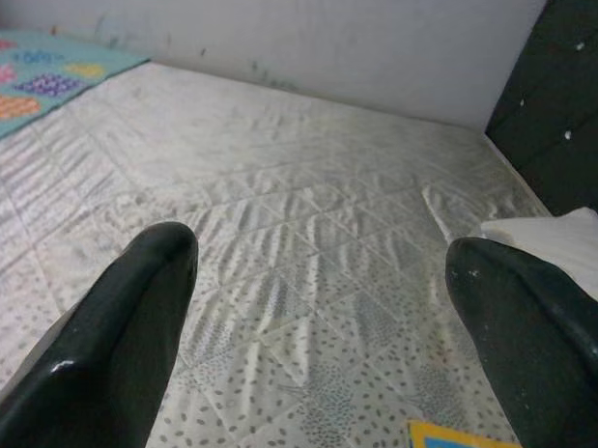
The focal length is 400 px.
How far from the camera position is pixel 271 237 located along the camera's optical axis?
71.6 cm

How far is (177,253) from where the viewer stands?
0.088 m

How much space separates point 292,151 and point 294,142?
0.188 feet

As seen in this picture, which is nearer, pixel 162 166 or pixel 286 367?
pixel 286 367

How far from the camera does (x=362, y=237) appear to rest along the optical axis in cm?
77.5

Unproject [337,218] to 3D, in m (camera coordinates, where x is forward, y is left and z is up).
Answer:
(0.811, -0.080, 0.011)

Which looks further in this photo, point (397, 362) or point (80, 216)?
point (80, 216)

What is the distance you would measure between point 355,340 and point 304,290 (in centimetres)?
11.3

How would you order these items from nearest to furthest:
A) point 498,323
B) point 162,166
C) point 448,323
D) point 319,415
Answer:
point 498,323
point 319,415
point 448,323
point 162,166

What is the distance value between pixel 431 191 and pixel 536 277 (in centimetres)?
97.1

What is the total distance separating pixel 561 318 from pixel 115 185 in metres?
0.803

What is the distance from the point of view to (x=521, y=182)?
3.697ft

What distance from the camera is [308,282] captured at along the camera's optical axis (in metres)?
0.640

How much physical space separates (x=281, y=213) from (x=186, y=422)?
43.9 centimetres

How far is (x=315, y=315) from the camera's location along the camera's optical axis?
1.917 ft

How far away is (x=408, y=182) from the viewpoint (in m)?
1.014

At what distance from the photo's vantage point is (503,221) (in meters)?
0.726

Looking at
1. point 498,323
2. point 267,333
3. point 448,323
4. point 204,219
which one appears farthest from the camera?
point 204,219

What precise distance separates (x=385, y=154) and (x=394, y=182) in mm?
169

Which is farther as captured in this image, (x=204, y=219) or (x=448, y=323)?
(x=204, y=219)

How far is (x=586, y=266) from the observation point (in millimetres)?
552

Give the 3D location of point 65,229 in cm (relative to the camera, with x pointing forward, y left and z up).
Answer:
(63.3, 37.9, -0.9)

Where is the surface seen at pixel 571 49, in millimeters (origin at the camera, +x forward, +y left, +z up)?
(1045, -728, 467)
